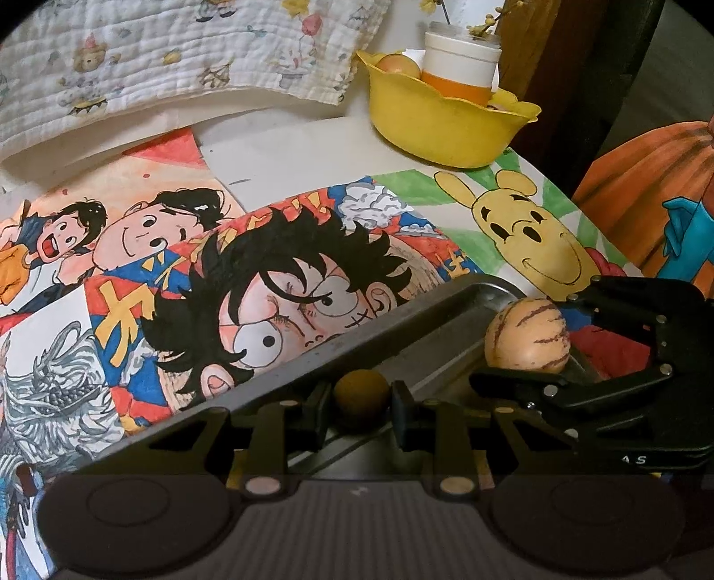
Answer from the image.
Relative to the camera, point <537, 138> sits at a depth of 18.3 in.
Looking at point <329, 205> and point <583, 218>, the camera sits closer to point <329, 205>.
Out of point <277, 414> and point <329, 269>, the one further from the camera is point <329, 269>.
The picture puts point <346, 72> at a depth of 12.3 in.
